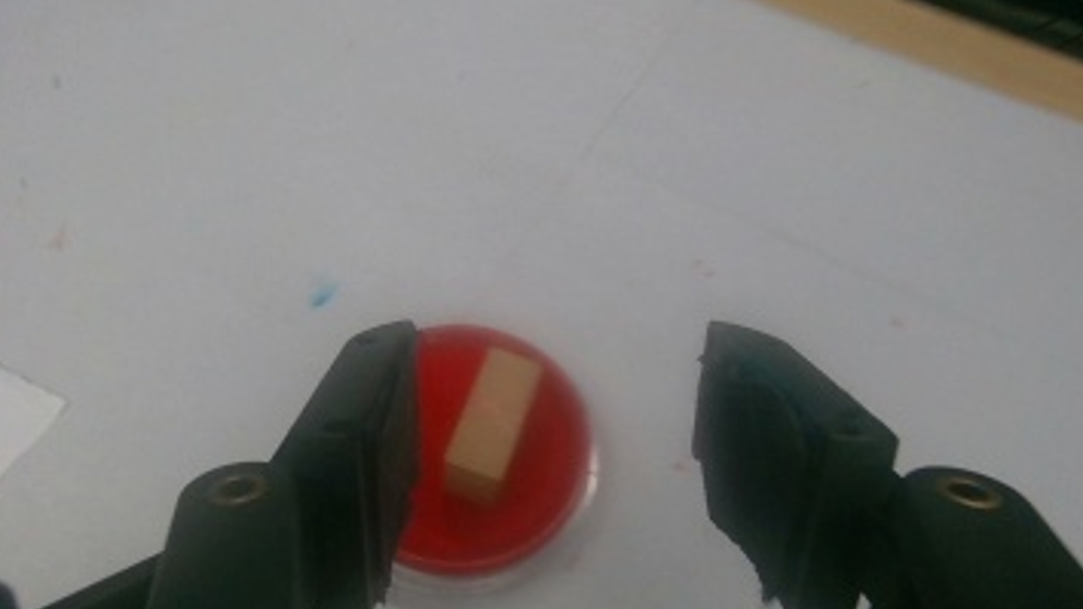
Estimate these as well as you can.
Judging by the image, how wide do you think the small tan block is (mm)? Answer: 17 millimeters
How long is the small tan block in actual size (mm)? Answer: 40 millimeters
